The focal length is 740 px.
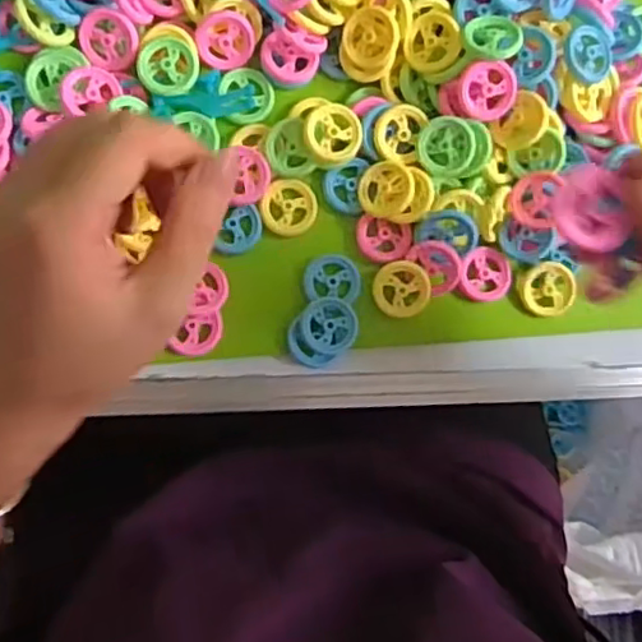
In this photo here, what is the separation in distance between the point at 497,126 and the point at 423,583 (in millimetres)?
234

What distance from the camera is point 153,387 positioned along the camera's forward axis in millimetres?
378

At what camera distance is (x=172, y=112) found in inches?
14.70

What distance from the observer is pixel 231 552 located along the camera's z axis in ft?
1.219

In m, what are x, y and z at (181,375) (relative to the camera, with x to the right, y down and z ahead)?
(-0.072, 0.028, 0.381)

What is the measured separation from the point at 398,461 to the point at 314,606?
0.171m

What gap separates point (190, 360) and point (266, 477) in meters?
0.109

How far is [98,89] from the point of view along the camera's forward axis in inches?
14.42

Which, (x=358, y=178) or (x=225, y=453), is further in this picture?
(x=225, y=453)

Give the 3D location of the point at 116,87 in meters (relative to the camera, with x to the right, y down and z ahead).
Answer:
(-0.102, -0.116, 0.370)

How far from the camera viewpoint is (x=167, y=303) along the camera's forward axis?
0.274 metres

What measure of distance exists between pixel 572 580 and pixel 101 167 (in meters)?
0.578

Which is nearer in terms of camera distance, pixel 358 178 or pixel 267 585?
pixel 267 585

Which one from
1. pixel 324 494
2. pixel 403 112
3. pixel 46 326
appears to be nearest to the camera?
pixel 46 326

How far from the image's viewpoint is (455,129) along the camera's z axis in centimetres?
37.7

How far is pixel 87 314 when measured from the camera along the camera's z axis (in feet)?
0.877

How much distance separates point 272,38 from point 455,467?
0.300 meters

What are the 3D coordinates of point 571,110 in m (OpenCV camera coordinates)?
(0.131, -0.110, 0.386)

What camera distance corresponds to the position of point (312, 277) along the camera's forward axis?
38.4cm

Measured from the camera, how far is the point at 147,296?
0.883 ft

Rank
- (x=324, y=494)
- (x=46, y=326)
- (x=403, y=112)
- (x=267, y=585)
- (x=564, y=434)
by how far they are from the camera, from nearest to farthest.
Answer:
(x=46, y=326) < (x=267, y=585) < (x=403, y=112) < (x=324, y=494) < (x=564, y=434)

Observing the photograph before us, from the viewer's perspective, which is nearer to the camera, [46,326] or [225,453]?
[46,326]

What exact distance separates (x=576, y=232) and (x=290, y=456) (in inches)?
10.55
